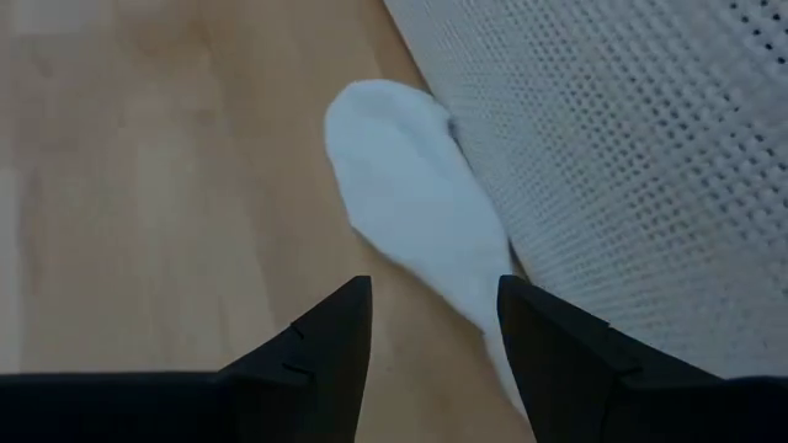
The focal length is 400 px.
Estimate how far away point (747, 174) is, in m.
0.10
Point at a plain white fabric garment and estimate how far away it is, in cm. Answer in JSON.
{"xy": [422, 214], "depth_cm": 18.4}
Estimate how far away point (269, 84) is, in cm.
20.8
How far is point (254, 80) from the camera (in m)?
0.21
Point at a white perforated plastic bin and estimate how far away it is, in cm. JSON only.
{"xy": [613, 97], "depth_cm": 12.2}
